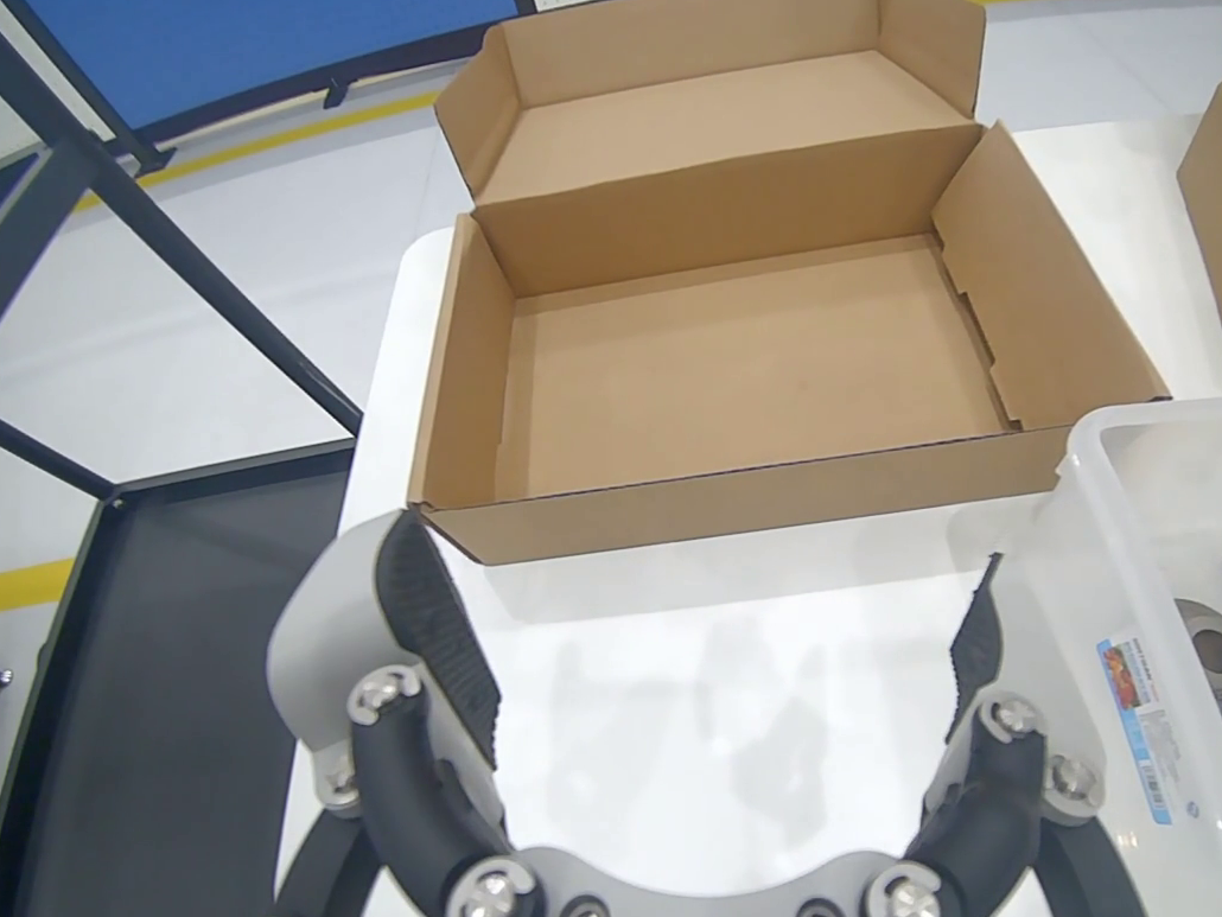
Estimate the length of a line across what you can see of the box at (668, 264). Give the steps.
Physical span: about 31.7 cm
Opposite edges: (444, 295), (1056, 211)
Span in the image = sqrt((1056 - 444)^2 + (295 - 211)^2) = 618 px
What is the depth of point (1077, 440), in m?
0.193
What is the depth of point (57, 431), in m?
1.139
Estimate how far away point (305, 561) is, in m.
0.510
